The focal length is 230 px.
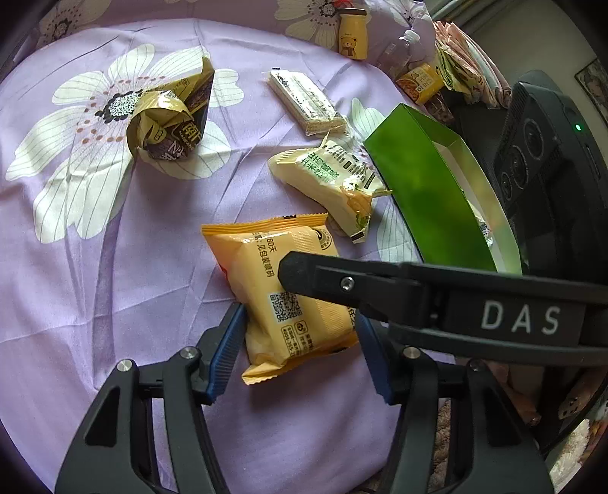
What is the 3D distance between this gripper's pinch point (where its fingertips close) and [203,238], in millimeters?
74

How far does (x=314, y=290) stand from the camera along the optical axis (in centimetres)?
9.2

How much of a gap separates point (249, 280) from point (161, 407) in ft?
0.287

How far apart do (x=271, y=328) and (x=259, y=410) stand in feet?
0.183

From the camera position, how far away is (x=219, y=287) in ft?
0.419

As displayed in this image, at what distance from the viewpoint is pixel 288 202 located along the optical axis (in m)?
0.173

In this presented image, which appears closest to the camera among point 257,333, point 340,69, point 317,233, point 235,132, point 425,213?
point 257,333

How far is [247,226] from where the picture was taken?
0.120m

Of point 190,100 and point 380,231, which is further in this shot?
point 380,231

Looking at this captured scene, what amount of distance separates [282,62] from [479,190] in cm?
36.5

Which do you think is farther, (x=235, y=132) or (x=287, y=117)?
(x=287, y=117)

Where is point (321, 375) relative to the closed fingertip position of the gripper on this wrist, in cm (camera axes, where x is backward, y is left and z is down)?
(-0.1, -1.1, 4.6)

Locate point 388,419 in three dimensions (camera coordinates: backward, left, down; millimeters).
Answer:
(-139, -66, 135)

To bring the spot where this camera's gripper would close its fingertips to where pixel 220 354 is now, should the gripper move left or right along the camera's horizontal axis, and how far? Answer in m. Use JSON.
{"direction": "left", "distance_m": 0.031}

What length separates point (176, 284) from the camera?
0.382 feet

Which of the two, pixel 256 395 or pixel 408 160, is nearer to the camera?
pixel 256 395

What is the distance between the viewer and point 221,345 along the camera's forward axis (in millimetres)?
81

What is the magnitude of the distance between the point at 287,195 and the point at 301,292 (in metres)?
0.097

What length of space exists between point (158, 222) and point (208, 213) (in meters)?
0.033

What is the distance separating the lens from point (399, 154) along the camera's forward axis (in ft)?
0.704

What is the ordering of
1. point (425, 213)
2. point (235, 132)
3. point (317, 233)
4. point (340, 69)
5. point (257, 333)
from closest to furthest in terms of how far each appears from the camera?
point (257, 333), point (317, 233), point (235, 132), point (425, 213), point (340, 69)

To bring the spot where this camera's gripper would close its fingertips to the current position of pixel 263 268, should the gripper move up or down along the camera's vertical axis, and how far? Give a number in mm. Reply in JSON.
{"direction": "up", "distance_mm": 25}

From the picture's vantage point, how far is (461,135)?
0.637 metres

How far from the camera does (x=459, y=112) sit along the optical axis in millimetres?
633

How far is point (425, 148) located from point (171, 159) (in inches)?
8.58

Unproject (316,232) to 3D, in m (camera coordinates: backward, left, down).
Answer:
(-0.136, -0.007, -0.009)

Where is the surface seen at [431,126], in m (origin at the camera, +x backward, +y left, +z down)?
(-0.249, -0.170, -0.164)
